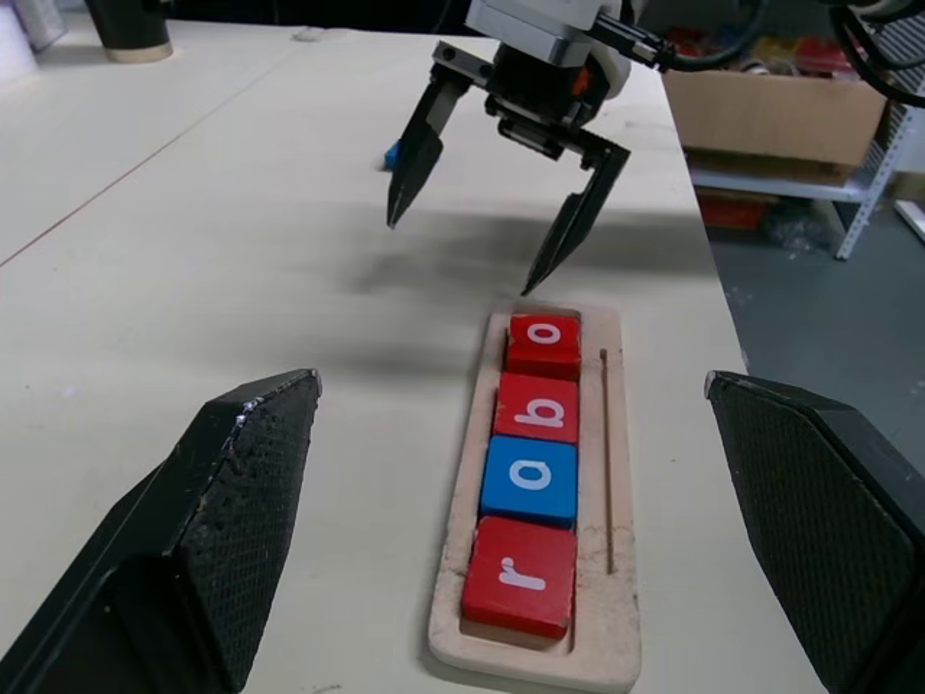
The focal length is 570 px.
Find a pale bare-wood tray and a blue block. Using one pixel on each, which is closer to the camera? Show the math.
Pale bare-wood tray: pixel (599, 657), depth ≈ 15.9 cm
Blue block: pixel (531, 476), depth ≈ 19.8 cm
Depths: 15.9 < 19.8
Closer: pale bare-wood tray
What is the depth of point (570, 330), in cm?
25.5
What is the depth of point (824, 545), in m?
0.071
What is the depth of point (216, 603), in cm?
6.3
